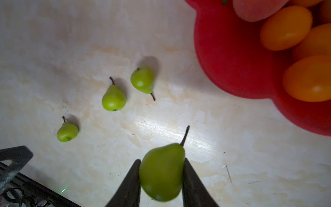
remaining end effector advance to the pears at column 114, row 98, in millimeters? 80 millimeters
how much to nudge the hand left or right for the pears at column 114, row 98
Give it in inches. 2.5 inches left
